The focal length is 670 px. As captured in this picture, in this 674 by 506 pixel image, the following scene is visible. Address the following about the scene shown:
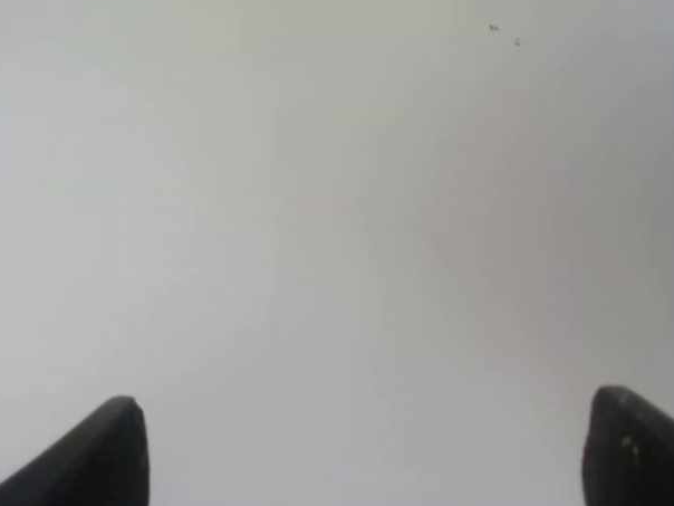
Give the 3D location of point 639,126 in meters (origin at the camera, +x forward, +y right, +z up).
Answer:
(0.219, 0.097, 0.041)

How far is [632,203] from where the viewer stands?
0.738 feet

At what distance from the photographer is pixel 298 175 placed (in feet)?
0.753

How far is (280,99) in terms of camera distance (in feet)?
0.736

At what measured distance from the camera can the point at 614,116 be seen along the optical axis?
0.219 m

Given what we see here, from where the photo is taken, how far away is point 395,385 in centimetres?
24.5

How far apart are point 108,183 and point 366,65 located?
0.096 m

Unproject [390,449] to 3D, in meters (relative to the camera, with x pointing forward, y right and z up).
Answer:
(0.250, 0.020, -0.072)

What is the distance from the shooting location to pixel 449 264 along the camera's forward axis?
234mm

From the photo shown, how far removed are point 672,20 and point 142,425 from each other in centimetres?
19.6

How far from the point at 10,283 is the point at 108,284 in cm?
3.5

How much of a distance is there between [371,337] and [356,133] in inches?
2.84

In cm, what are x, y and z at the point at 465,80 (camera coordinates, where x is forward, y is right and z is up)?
(22.0, 4.2, 5.6)

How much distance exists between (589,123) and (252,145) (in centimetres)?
11.0

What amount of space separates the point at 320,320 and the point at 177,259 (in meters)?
0.055

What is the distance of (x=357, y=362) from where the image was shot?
24.4 cm

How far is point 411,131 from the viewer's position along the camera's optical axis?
225 mm

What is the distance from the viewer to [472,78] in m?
0.220
